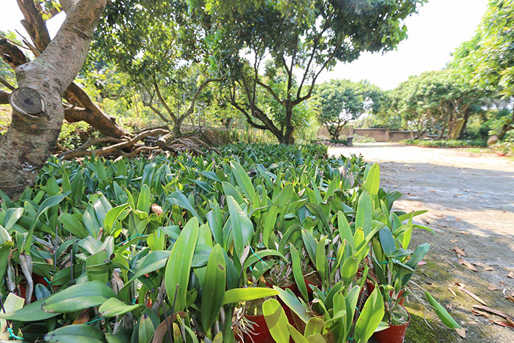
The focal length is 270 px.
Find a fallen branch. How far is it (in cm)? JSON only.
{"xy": [112, 147], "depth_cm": 423.6}
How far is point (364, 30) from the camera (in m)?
5.214
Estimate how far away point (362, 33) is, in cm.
526.5
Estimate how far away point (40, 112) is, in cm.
248.3
